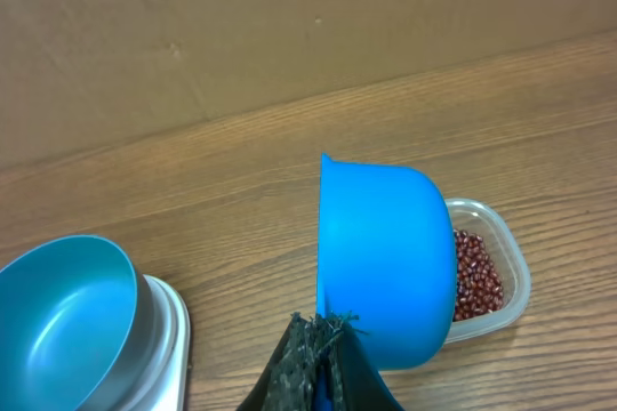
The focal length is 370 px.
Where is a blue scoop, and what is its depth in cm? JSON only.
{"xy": [385, 281], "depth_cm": 10.1}
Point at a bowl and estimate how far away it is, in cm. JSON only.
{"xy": [474, 218], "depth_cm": 33.0}
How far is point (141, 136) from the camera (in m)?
0.567
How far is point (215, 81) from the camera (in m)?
0.516
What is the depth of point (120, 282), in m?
0.366
